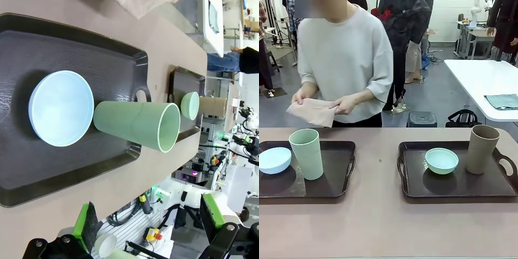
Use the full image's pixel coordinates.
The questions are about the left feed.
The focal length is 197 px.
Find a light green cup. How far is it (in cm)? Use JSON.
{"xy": [137, 124], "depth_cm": 33.1}
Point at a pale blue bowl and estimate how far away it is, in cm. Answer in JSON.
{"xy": [61, 115], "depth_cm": 31.4}
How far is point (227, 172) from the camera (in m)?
1.944
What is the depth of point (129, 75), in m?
0.502
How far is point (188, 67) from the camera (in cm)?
79.3
